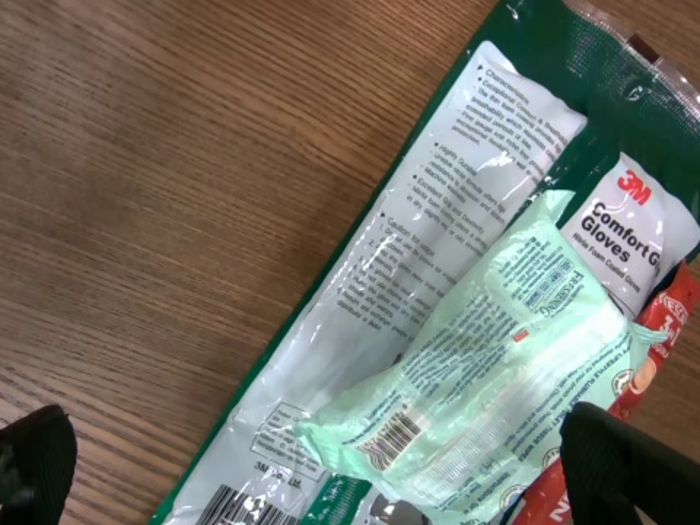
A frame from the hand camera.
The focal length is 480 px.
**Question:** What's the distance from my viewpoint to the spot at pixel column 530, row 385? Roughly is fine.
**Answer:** Its depth is about 17cm.

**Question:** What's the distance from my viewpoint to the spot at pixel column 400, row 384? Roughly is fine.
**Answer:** Its depth is about 16cm.

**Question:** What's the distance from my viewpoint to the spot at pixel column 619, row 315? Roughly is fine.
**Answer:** Its depth is about 17cm.

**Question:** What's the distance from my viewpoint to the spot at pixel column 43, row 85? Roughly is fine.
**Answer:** Its depth is about 17cm.

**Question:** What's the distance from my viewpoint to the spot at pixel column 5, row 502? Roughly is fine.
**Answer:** Its depth is about 7cm.

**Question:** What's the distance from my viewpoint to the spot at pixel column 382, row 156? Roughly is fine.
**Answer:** Its depth is about 19cm.

